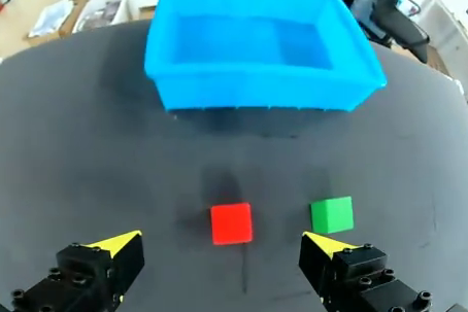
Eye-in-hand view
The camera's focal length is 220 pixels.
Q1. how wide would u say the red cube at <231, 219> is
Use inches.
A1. 1.2

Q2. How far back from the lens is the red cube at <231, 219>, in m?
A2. 0.162

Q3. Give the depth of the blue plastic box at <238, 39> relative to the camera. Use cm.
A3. 24.8

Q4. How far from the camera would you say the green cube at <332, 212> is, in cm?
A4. 16.9

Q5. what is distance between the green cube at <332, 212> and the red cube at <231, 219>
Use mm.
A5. 90

